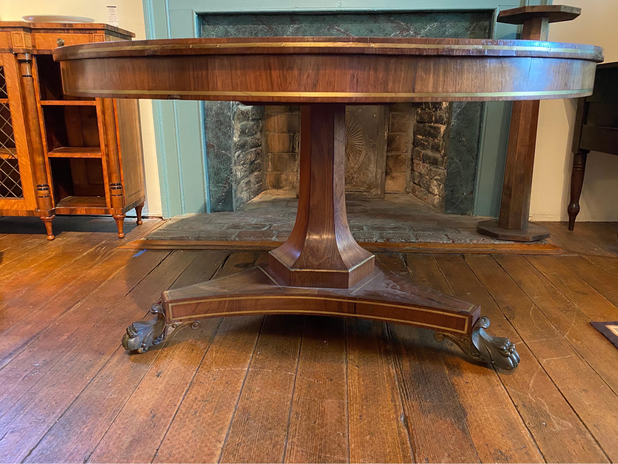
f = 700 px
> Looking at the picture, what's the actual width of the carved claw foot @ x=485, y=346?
0.11 metres
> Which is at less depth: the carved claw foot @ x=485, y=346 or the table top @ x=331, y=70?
the table top
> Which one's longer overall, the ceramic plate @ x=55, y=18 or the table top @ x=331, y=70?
the table top
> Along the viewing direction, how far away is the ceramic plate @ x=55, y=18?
2.98 metres
